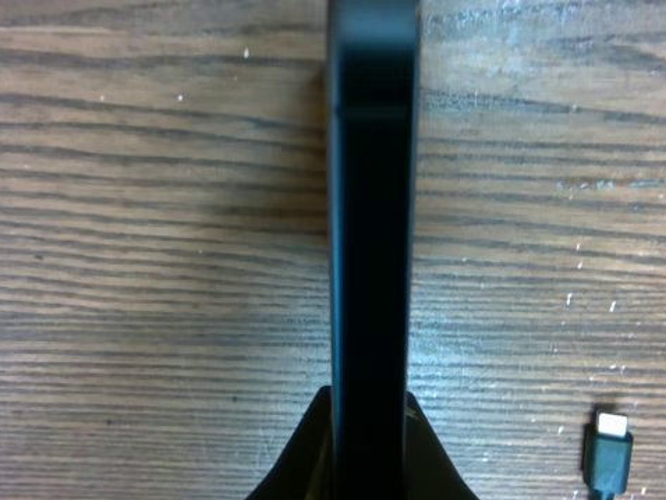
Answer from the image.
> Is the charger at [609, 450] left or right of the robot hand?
right
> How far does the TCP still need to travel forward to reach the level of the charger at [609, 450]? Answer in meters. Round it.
0.02
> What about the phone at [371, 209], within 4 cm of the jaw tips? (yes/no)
no
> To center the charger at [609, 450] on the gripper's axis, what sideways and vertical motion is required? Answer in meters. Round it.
0.07 right and 0.04 down
